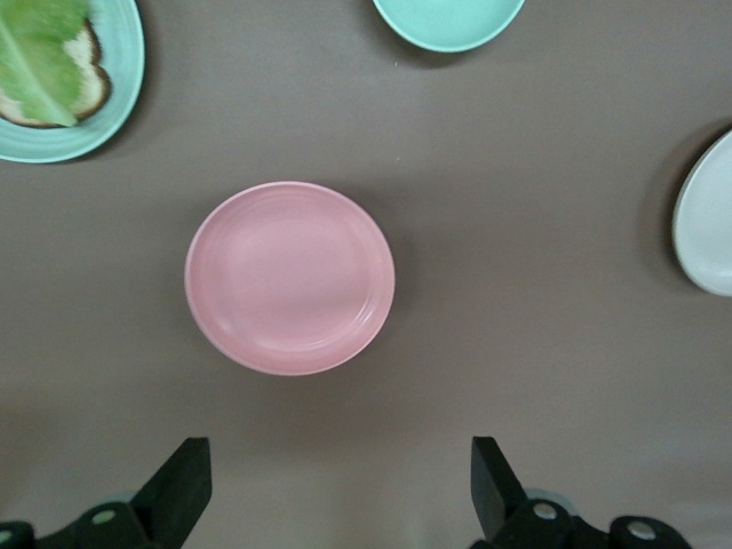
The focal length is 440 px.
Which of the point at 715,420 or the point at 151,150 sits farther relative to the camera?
the point at 715,420

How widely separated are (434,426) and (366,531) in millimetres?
177

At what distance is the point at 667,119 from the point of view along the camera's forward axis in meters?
0.440

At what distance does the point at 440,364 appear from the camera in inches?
19.78

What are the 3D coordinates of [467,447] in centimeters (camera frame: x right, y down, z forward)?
(12.1, 20.8, 54.7)

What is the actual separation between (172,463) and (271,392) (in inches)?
14.60

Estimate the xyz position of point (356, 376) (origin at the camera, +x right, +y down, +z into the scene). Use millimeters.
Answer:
(-15, 109, 496)

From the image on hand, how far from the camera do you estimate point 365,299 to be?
45.8 centimetres

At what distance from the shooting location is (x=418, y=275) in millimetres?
464

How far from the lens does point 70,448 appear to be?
483 mm

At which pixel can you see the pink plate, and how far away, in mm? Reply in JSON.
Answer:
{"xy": [291, 278], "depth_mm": 448}

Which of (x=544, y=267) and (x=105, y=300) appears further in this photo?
(x=544, y=267)

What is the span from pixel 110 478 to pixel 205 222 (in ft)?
1.093

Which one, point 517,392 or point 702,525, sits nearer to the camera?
point 517,392

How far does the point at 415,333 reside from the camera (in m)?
0.486

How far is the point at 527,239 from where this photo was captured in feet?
1.525

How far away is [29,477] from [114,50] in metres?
0.459

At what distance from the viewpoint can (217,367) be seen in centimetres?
47.2
